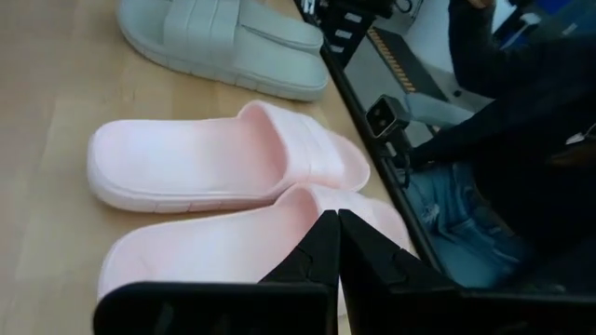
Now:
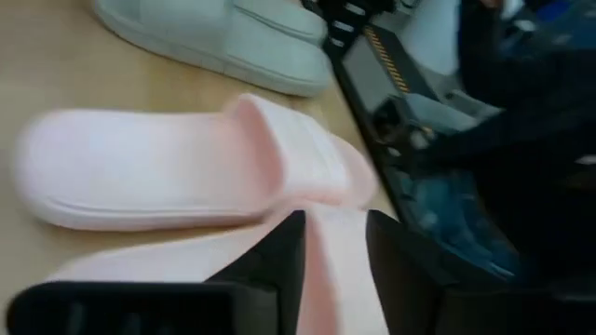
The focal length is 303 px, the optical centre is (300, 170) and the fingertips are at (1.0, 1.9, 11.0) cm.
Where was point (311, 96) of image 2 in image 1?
[313, 100]
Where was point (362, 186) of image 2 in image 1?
[358, 174]
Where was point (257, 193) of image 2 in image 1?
[267, 179]
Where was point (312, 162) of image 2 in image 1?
[312, 153]
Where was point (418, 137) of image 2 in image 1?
[408, 130]
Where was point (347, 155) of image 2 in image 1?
[345, 149]
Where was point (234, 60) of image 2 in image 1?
[244, 72]
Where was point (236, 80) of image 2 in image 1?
[246, 89]
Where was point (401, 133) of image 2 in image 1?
[393, 127]
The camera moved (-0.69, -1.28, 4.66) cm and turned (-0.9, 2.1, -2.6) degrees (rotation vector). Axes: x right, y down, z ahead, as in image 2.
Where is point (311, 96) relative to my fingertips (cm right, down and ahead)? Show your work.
In image 1: (313, 100)
Lens distortion: small
With the camera's turn undone = (313, 100) rotated by (0.9, -2.1, 2.6) degrees = (305, 95)
Shift in x = 305 − 311 = -6 px, too small to triangulate
Depth by eye ≈ 35.3 cm
Right of the camera = (x − centre x) × depth ÷ focal length = (311 − 300) × 35.3 ÷ 303 = 1.3 cm
Down from the camera = (y − centre y) × depth ÷ focal length = (96 − 170) × 35.3 ÷ 303 = -8.6 cm
From the fingertips = (right, down, depth) − fingertips = (1.3, -8.6, 35.3) − (1.0, 1.9, 11.0) = (0.3, -10.5, 24.3) cm
Between the fingers? no
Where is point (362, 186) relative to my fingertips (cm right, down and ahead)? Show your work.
In image 1: (358, 174)
Lens distortion: small
With the camera's turn undone = (358, 174) rotated by (0.9, -2.1, 2.6) degrees = (346, 172)
Shift in x = 346 − 362 = -16 px
Pixels from centre = 346 − 300 = 46 px
Depth = (focal length × move right − pixels from centre × move ahead) ÷ shift = (303 × (-0.69) − 46 × 4.66) ÷ (-16) = (-209.07 − 214.36) ÷ (-16) = -423.43 ÷ (-16) = 26.5 cm
Right of the camera = (x − centre x) × depth ÷ focal length = (362 − 300) × 26.5 ÷ 303 = 5.4 cm
Down from the camera = (y − centre y) × depth ÷ focal length = (186 − 170) × 26.5 ÷ 303 = 1.4 cm
From the fingertips = (right, down, depth) − fingertips = (5.4, 1.4, 26.5) − (1.0, 1.9, 11.0) = (4.4, -0.5, 15.5) cm
Between the fingers? no
